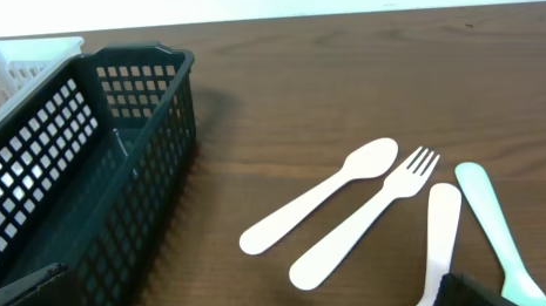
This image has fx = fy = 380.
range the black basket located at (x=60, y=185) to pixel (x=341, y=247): 0.246 metres.
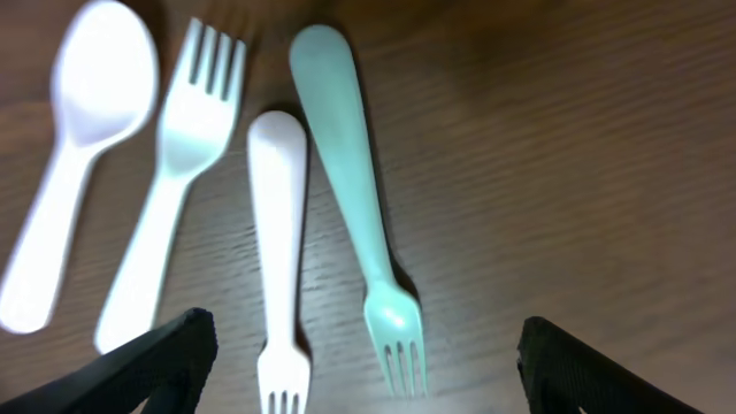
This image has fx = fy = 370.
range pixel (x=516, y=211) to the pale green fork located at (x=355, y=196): 0.069 metres.
